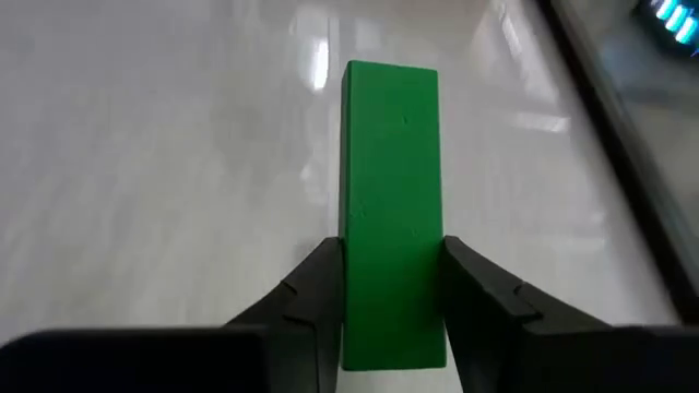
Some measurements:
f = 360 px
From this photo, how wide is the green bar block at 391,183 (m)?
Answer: 0.026 m.
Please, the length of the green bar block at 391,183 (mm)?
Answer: 79 mm.
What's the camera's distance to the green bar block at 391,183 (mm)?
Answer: 94 mm.
